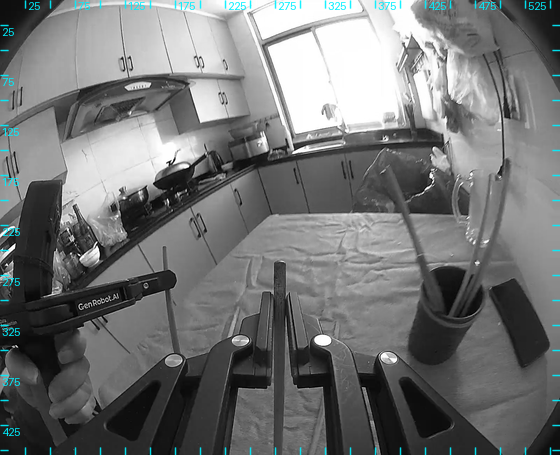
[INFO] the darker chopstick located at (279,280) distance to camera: 0.4 feet.
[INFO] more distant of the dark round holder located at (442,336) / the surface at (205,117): The surface at (205,117).
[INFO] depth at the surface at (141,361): 1.0 feet.
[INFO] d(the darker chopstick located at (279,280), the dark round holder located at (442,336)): 0.6 feet.
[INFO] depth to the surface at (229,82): 5.4 feet.
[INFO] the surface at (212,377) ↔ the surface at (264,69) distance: 7.7 feet.
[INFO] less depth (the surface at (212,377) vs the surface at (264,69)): The surface at (212,377).
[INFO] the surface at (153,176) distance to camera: 4.6 feet.
